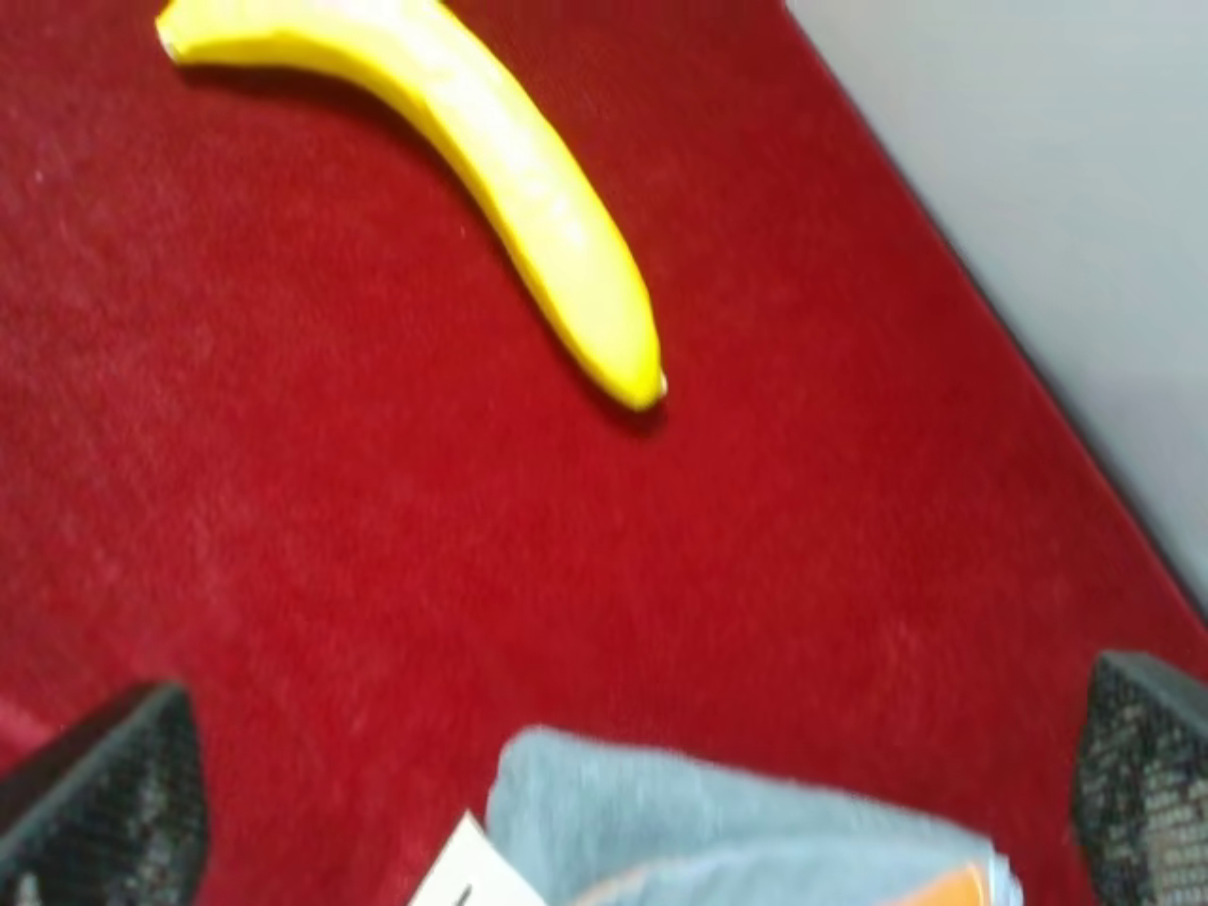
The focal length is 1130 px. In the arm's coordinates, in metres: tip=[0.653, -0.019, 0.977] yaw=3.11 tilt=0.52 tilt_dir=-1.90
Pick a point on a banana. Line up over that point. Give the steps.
Banana: pixel (463, 142)
Where the gripper would land: (484, 638)
Gap right in the image ≈ -0.009 m
Gap up in the image ≈ 0.150 m
Image right, in the arm's axes = (cos(yaw), sin(yaw)) = (cos(3.11), sin(3.11)) = (-1.000, 0.032)
Image up, in the arm's axes = (-sin(yaw), cos(yaw)) = (-0.032, -1.000)
Move = gap right × image right + gap up × image up = -0.009 × (-1.000, 0.032) + 0.150 × (-0.032, -1.000) = (0.004, -0.150) m
New position = tip + move = (0.653, -0.019) + (0.004, -0.150) = (0.657, -0.169) m
Length of the move = √(0.004² + (-0.150)²) = 0.150 m
Lined up already (within 0.02 m)? 0.150 ≥ 0.02, so no
